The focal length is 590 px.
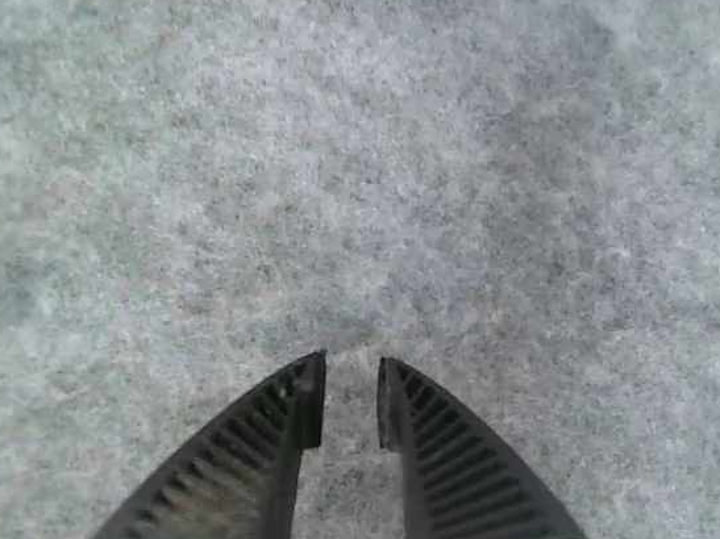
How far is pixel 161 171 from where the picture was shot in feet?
0.467

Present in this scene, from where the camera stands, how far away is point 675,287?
0.156 m

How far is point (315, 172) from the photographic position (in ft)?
0.483

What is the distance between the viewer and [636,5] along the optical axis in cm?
16.6

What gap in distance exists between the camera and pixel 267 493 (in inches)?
3.34

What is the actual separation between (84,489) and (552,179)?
0.437 feet

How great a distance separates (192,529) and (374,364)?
7.0 cm

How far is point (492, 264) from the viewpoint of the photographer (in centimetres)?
15.0

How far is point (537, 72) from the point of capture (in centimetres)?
15.9

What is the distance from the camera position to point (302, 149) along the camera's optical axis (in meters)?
0.148

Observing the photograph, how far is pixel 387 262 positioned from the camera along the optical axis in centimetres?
14.6

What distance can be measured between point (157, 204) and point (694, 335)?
0.141 meters

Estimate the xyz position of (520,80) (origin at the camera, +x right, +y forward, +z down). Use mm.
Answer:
(43, 158, -51)

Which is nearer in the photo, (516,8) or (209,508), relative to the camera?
(209,508)

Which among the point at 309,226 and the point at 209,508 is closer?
the point at 209,508

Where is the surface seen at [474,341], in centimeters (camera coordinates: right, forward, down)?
(2.9, 14.6, 1.8)

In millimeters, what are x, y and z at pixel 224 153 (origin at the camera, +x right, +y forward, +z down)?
(-32, 145, -28)

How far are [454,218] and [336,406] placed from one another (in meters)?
0.055

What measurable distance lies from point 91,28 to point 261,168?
0.051 meters

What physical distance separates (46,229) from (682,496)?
0.167 meters

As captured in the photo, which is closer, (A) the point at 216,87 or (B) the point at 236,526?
(B) the point at 236,526
